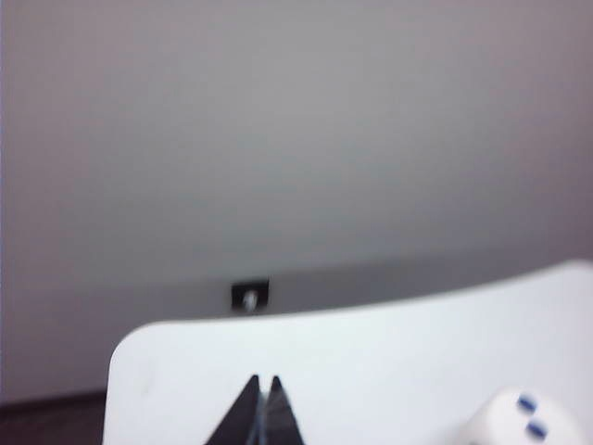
Prompt: To grab the dice, do I steer left or right?
Response: Right

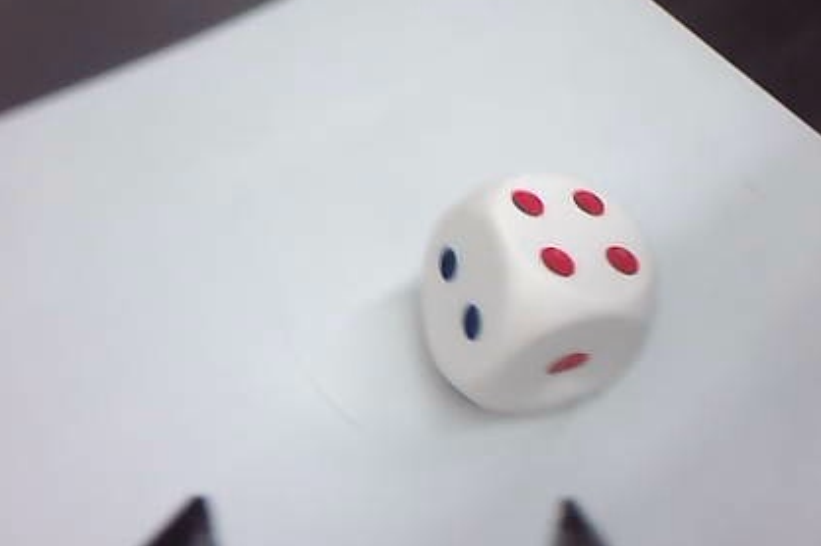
Prompt: To grab the dice, do I steer left or right?
Response: Right

